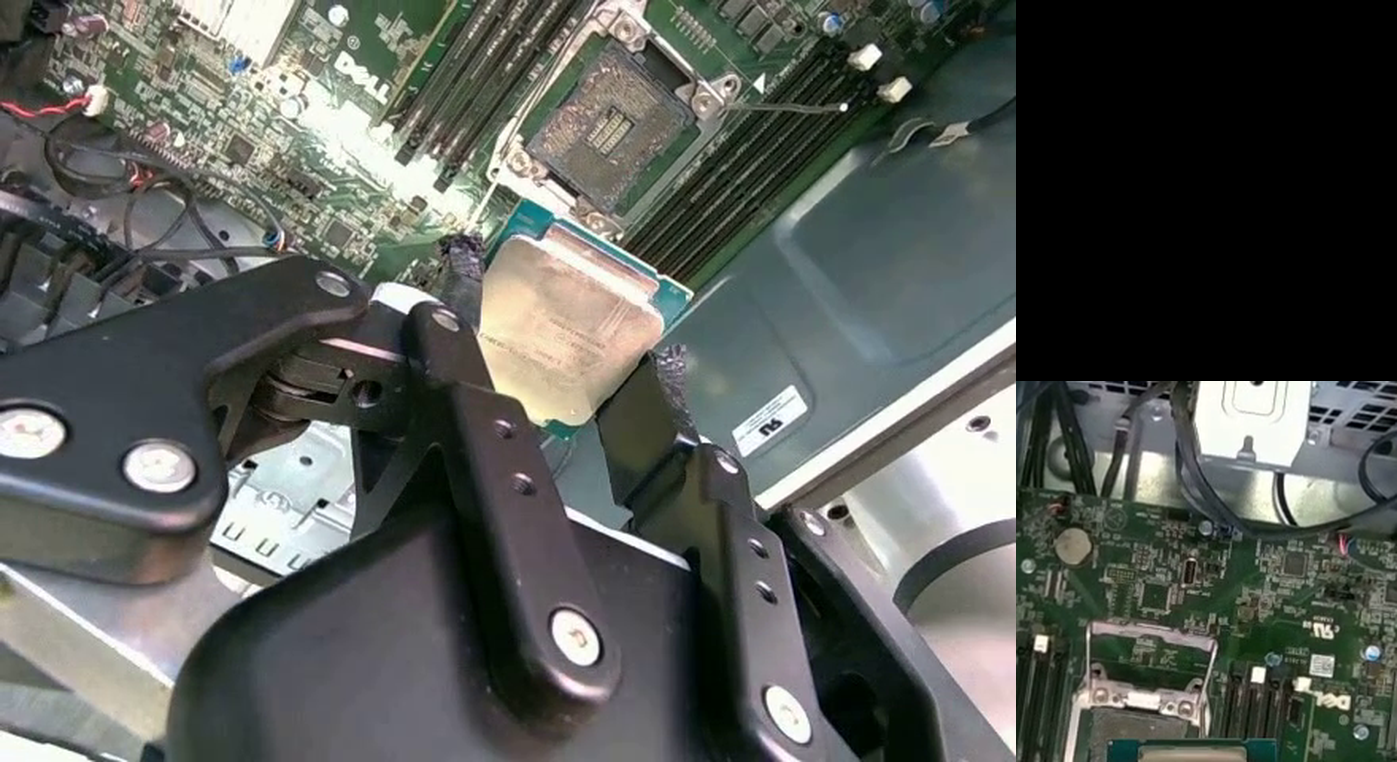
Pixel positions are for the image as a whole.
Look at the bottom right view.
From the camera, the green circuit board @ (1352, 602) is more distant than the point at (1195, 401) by 7.9cm.
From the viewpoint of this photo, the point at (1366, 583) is 33.7cm away.
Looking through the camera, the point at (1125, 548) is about 32.7cm away.
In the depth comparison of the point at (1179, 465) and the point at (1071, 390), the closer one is the point at (1179, 465).
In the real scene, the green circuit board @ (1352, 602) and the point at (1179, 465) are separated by 12.9cm, point to point.
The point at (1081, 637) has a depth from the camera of 32.0cm.
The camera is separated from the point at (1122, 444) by 34.7cm.
